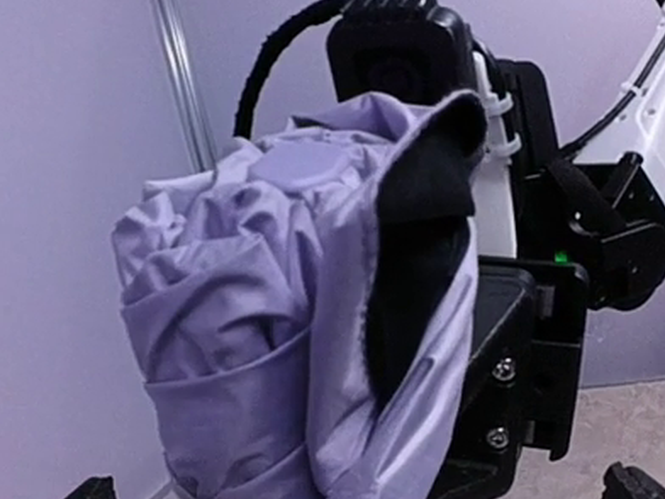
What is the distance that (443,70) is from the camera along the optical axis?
14.6cm

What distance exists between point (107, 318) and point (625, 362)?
697 millimetres

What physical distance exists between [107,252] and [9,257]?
0.503 feet

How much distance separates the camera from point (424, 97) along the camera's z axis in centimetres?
15.2

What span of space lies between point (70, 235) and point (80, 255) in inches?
1.15

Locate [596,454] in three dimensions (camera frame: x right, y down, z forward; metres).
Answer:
(0.276, 0.220, 0.569)

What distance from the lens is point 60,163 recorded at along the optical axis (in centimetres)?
69.9

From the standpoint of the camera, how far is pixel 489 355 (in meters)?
0.142

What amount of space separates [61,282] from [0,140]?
0.612ft

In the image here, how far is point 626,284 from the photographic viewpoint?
262 mm

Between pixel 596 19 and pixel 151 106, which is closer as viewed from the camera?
pixel 596 19

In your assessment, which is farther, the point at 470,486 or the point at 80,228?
the point at 80,228

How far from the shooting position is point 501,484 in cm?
16.1

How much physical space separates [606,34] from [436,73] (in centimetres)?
62.1

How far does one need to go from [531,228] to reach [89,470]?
63.2 centimetres

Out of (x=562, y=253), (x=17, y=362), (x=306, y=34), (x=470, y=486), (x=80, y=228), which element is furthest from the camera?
(x=306, y=34)

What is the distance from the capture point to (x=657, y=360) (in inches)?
28.89

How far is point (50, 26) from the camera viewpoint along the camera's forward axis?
0.692m

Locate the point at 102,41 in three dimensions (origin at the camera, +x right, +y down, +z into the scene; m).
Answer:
(-0.328, -0.290, 0.773)

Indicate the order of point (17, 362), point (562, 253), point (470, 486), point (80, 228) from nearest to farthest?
point (470, 486) < point (562, 253) < point (17, 362) < point (80, 228)

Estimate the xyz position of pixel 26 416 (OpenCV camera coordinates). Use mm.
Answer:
(-350, 194, 608)

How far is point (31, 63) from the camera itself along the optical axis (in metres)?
0.666
